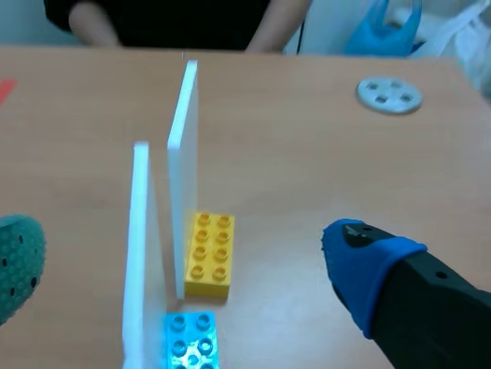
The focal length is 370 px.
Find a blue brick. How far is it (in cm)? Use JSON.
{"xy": [191, 364], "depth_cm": 22.7}
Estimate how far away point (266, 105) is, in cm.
44.5
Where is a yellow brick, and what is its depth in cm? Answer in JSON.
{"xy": [208, 254], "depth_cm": 27.5}
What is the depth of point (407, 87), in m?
0.479
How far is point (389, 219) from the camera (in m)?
0.338
